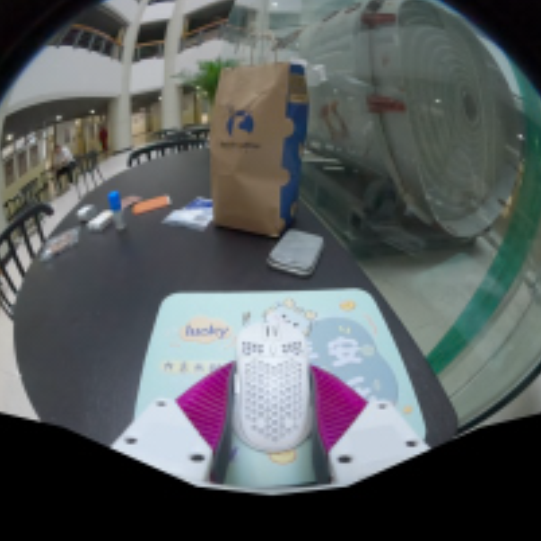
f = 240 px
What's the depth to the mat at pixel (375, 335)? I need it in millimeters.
237 millimeters.
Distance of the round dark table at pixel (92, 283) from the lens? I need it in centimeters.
28.5 centimeters.
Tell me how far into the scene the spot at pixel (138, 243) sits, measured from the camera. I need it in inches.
14.7 inches.
